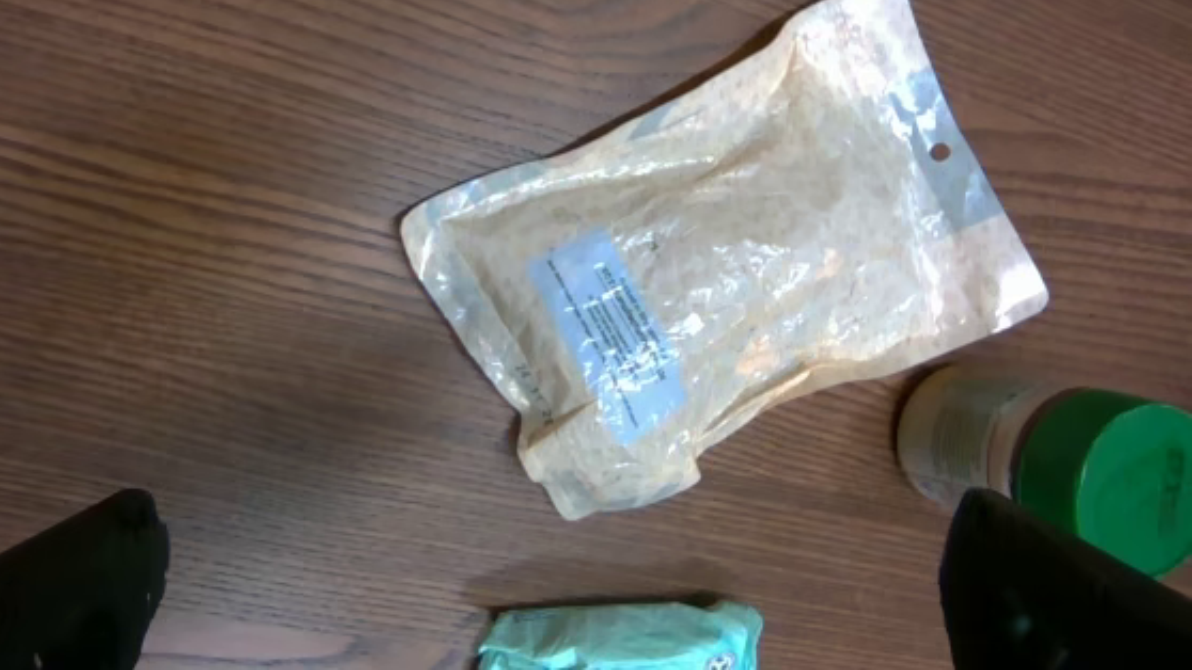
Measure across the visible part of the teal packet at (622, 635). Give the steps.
True span ~ 11.2 cm
Opposite edges: (488, 635), (757, 635)
Span in the image = 757 - 488 = 269 px
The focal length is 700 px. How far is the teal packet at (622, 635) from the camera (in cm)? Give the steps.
Distance = focal length * true span / span in the image = 700 * 11.2 / 269 = 29.1 cm
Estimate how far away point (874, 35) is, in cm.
28.4
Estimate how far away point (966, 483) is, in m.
0.284
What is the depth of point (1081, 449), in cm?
24.5
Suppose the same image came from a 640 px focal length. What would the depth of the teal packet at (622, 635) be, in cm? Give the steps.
Distance = focal length * true span / span in the image = 640 * 11.2 / 269 = 26.6 cm
